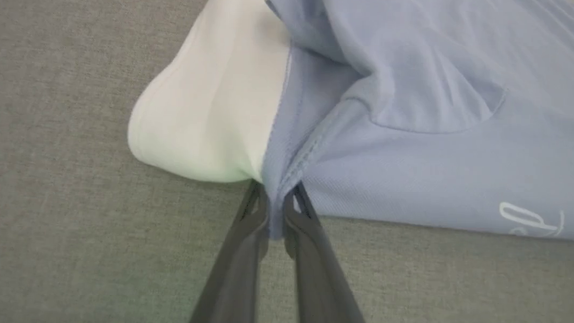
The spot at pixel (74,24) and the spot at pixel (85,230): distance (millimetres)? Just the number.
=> 125
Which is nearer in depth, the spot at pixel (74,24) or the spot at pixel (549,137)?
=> spot at pixel (74,24)
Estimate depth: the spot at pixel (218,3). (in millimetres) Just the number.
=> 160
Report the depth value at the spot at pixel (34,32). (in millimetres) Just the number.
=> 138
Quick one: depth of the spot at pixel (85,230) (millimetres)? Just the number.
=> 116
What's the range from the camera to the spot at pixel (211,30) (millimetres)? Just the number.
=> 154
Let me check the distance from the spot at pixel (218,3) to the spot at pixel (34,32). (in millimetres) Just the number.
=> 112
